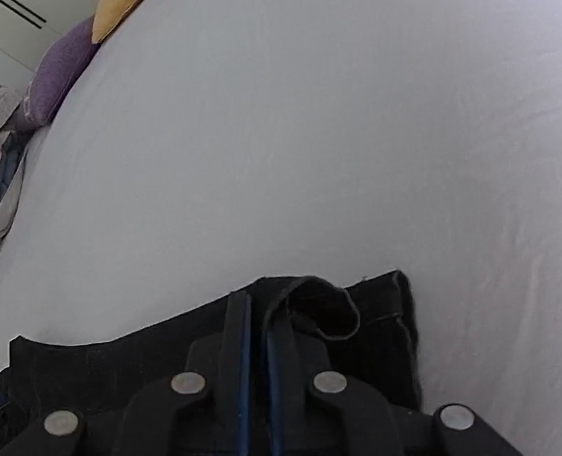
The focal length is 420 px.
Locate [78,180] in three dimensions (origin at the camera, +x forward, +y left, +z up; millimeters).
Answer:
(548, 293, 65)

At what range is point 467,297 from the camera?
0.155 meters

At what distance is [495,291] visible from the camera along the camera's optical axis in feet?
0.486

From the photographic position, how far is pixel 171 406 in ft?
0.236

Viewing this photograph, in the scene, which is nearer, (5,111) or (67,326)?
(67,326)

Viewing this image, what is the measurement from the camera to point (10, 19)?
1.756 m

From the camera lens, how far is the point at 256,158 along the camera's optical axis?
28.3 centimetres

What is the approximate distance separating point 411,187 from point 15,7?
246.4 centimetres

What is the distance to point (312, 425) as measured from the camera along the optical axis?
74mm

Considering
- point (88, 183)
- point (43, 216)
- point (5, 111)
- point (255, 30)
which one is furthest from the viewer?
point (5, 111)

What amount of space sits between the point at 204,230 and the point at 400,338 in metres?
0.173

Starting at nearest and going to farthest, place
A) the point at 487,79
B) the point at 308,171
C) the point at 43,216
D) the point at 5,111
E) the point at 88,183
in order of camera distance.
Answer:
1. the point at 487,79
2. the point at 308,171
3. the point at 88,183
4. the point at 43,216
5. the point at 5,111

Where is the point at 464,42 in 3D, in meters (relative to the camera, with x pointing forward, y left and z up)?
(0.203, -0.107, 0.103)

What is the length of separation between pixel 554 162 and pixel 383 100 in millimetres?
110

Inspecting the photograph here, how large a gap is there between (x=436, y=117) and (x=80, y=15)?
234.5 centimetres

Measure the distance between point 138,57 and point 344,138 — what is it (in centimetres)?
52.7

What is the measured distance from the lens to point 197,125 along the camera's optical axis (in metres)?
0.363

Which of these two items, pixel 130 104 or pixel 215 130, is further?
pixel 130 104

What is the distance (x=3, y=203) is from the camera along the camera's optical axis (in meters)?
0.781

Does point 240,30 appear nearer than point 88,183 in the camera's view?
Yes

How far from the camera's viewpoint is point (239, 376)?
0.280ft

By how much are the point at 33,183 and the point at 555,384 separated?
0.922 meters

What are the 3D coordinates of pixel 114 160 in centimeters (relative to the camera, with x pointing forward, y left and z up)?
(47.5, 20.4, 8.1)
